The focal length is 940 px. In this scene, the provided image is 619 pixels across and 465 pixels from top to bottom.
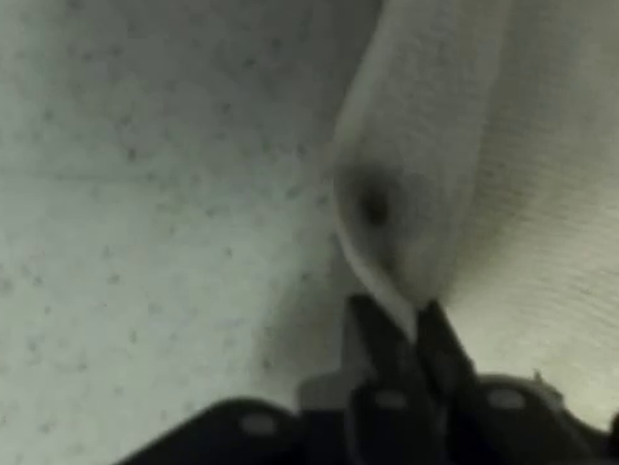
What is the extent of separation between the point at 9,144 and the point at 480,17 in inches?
3.21

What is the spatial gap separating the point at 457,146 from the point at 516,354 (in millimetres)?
45

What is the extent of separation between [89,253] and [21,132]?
2.7cm

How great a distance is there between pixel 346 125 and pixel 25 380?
78mm

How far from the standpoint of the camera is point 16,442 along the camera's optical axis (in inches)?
7.19

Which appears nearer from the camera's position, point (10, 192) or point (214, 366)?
point (10, 192)

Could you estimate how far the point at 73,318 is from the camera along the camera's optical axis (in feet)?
0.576

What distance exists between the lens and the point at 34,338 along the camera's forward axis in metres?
0.173

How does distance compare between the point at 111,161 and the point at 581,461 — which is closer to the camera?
the point at 581,461

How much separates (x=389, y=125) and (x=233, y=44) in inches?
1.20

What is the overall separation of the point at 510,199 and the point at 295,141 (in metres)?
0.041

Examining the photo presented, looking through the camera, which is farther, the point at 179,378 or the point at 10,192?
the point at 179,378

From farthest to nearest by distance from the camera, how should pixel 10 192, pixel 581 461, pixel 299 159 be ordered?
pixel 299 159 > pixel 10 192 > pixel 581 461

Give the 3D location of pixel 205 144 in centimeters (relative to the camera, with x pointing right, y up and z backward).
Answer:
(-1.9, 1.6, -17.1)

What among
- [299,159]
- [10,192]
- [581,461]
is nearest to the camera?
[581,461]

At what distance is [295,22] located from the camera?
0.168 metres

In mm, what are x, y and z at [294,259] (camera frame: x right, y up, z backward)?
(-4, -5, -192)

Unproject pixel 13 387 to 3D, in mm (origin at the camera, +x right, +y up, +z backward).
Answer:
(-57, -30, -176)

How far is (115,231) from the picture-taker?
0.561 ft

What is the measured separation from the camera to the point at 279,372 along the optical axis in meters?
0.205

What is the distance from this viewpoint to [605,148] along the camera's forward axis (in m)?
0.181

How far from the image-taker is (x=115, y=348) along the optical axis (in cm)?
18.3

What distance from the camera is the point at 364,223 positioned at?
6.67 inches
